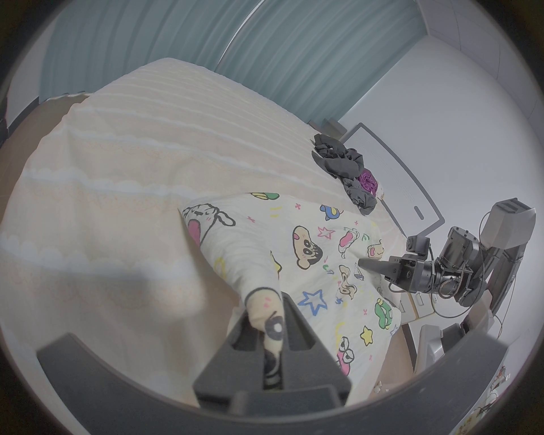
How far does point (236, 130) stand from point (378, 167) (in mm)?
1672

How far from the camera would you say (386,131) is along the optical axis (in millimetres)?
1242

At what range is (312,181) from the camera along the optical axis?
0.358m

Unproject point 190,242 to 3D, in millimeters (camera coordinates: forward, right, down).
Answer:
(114, -68, 21)

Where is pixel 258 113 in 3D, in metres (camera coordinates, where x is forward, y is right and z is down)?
(0.489, -0.047, -0.400)

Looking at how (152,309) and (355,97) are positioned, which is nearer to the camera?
(152,309)

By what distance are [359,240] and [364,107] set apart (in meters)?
2.150

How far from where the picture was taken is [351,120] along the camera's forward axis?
5.141 ft

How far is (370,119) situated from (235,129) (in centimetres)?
195.7

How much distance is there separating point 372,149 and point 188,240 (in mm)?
1933

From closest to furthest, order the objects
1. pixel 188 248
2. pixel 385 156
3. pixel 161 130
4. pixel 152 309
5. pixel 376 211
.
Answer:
pixel 152 309, pixel 188 248, pixel 161 130, pixel 376 211, pixel 385 156

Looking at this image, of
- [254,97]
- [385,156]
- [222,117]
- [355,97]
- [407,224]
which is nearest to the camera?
[222,117]

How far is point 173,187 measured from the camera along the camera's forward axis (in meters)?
0.132

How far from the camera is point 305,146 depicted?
55.6cm

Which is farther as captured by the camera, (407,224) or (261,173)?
(407,224)

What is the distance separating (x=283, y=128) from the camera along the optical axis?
0.542m

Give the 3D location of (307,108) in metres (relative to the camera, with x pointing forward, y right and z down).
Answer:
(1.445, 0.420, -1.280)

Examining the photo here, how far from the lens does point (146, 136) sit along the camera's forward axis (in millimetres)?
141

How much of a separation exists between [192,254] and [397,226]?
65.95 inches

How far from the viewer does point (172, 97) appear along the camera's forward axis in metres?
0.227

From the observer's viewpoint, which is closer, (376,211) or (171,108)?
(171,108)

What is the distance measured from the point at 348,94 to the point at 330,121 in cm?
44.9

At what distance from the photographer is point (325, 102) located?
55.99 inches
